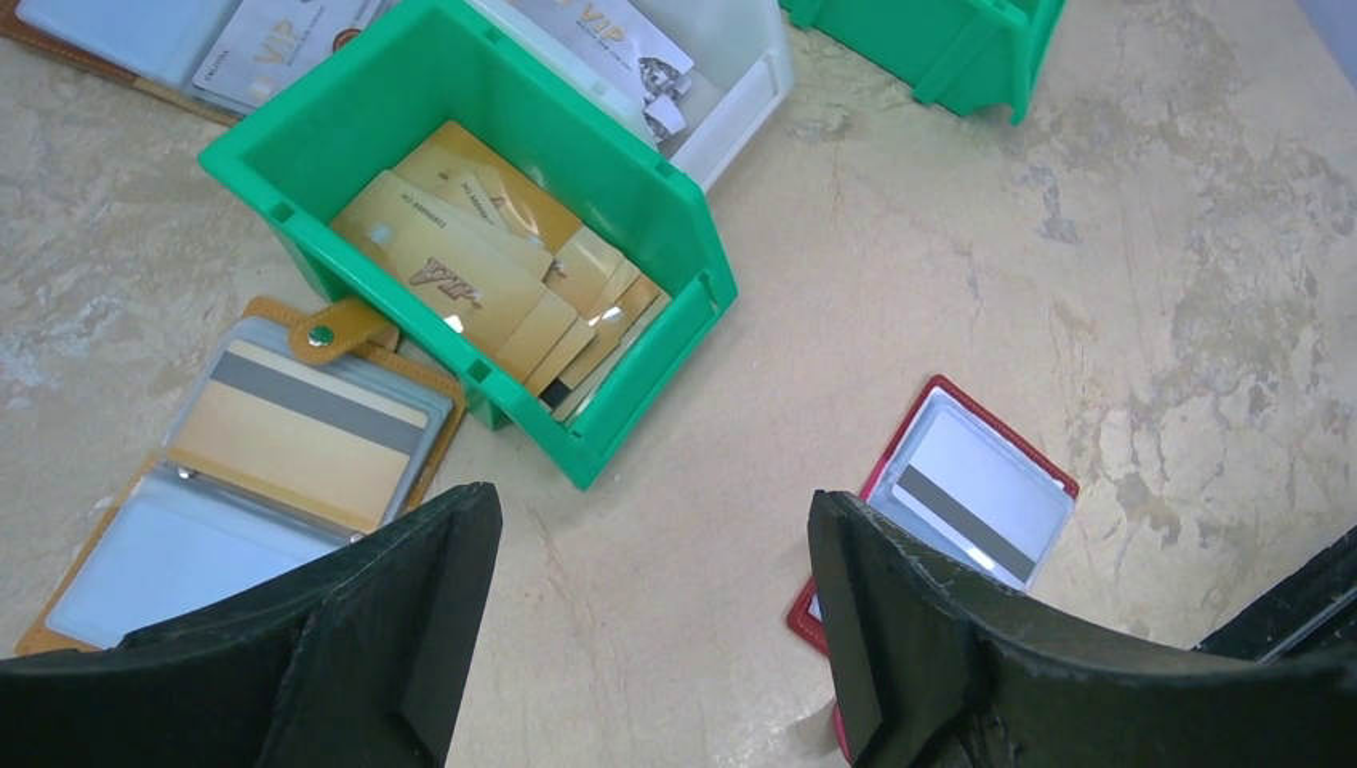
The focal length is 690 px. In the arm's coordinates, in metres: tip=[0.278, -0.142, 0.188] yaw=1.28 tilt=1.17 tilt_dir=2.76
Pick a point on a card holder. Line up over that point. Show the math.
Card holder: at (232, 508)
Where the gripper would land: (585, 562)
Offset right in the picture ≈ -0.143 m
Offset up in the picture ≈ 0.017 m
Picture right, in the arm's axes = (cos(yaw), sin(yaw)) = (cos(1.28), sin(1.28)) = (0.287, 0.958)
Picture up, in the arm's axes = (-sin(yaw), cos(yaw)) = (-0.958, 0.287)
Move = offset right × picture right + offset up × picture up = -0.143 × (0.287, 0.958) + 0.017 × (-0.958, 0.287) = (-0.057, -0.132) m
Goal = tip + move = (0.278, -0.142) + (-0.057, -0.132) = (0.221, -0.274) m
Length of the move = √((-0.057)² + (-0.132)²) = 0.144 m
Lined up already (within 0.02 m)? 0.144 ≥ 0.02, so no
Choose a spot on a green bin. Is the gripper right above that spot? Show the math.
Green bin: at (431, 71)
Where the gripper would land: (585, 562)
Offset right in the picture ≈ -0.083 m
Offset up in the picture ≈ 0.205 m
Picture right, in the arm's axes = (cos(yaw), sin(yaw)) = (cos(1.28), sin(1.28)) = (0.287, 0.958)
Picture up, in the arm's axes = (-sin(yaw), cos(yaw)) = (-0.958, 0.287)
Move = offset right × picture right + offset up × picture up = -0.083 × (0.287, 0.958) + 0.205 × (-0.958, 0.287) = (-0.220, -0.021) m
Goal = tip + move = (0.278, -0.142) + (-0.220, -0.021) = (0.058, -0.163) m
Length of the move = √((-0.220)² + (-0.021)²) = 0.221 m
Lined up (within 0.02 m)? 0.221 ≥ 0.02, so no
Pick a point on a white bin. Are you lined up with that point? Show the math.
White bin: at (727, 32)
Where the gripper would land: (585, 562)
Offset right in the picture ≈ 0.056 m
Offset up in the picture ≈ 0.272 m
Picture right, in the arm's axes = (cos(yaw), sin(yaw)) = (cos(1.28), sin(1.28)) = (0.287, 0.958)
Picture up, in the arm's axes = (-sin(yaw), cos(yaw)) = (-0.958, 0.287)
Move = offset right × picture right + offset up × picture up = 0.056 × (0.287, 0.958) + 0.272 × (-0.958, 0.287) = (-0.245, 0.132) m
Goal = tip + move = (0.278, -0.142) + (-0.245, 0.132) = (0.033, -0.010) m
Length of the move = √((-0.245)² + 0.132²) = 0.278 m
Lined up (within 0.02 m)? 0.278 ≥ 0.02, so no
